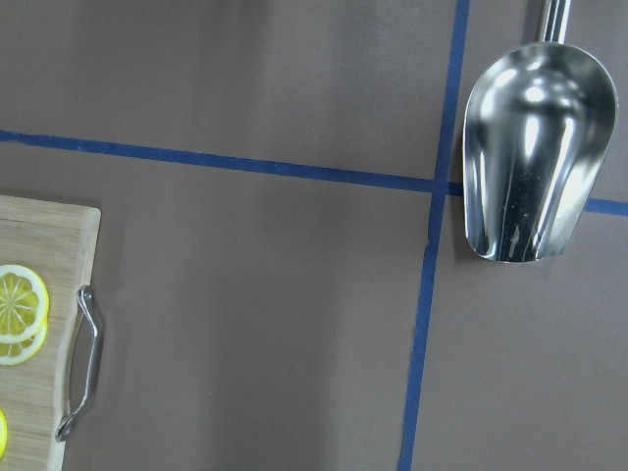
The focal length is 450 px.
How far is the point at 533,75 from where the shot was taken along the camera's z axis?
30.1cm

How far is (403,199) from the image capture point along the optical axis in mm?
343

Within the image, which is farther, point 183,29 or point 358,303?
point 183,29

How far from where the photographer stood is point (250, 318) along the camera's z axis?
348 millimetres

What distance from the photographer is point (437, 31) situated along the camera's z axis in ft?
1.14

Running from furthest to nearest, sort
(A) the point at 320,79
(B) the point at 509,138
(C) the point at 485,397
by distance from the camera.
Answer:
(A) the point at 320,79, (C) the point at 485,397, (B) the point at 509,138

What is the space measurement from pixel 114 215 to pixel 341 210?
18.1 centimetres

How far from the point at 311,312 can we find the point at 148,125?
7.76 inches

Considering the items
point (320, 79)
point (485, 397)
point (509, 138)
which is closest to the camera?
point (509, 138)

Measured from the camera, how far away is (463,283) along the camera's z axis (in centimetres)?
33.6

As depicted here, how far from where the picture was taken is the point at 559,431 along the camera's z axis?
325mm

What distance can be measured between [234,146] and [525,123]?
0.21 m

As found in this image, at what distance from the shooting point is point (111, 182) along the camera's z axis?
36.3 cm

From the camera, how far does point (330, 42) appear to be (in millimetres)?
354

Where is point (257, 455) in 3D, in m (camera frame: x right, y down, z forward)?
(-0.043, 0.167, 0.342)

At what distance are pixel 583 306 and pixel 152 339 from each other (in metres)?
0.32

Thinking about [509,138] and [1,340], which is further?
[1,340]

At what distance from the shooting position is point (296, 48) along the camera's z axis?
0.36 m

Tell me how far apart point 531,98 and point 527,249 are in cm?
10.2

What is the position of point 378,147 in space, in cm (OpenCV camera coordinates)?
(4.8, -6.6, 34.6)

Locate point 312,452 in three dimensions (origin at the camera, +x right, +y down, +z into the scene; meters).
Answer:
(-0.002, 0.163, 0.338)

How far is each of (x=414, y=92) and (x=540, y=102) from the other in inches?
3.49
